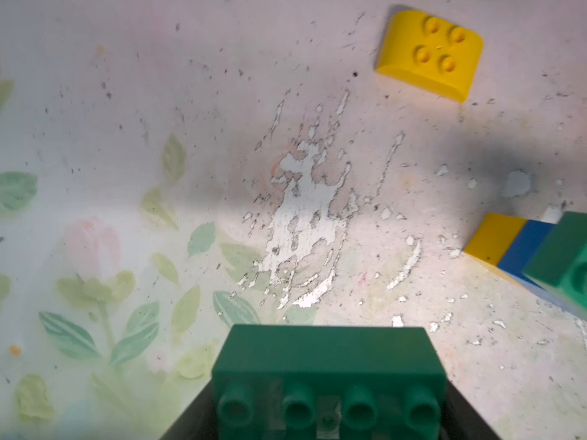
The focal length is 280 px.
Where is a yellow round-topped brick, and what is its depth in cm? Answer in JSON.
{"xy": [429, 53], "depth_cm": 16.3}
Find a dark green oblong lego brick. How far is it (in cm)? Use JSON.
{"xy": [328, 372], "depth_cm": 6.6}
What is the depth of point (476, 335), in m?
0.208
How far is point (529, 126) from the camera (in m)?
0.191
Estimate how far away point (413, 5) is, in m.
0.180
